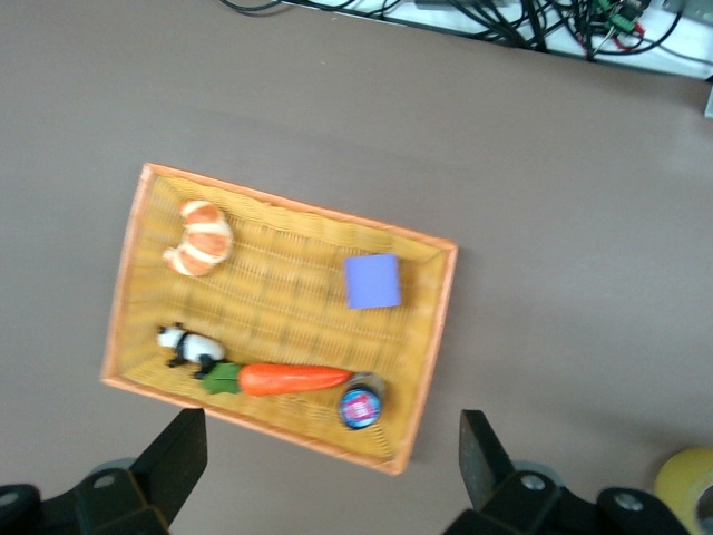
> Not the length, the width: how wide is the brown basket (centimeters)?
27.8 centimeters
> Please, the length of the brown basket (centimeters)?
40.1 centimeters
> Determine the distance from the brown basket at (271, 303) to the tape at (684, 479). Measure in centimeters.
54.7 centimeters
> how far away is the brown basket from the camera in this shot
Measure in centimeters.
58.0 centimeters
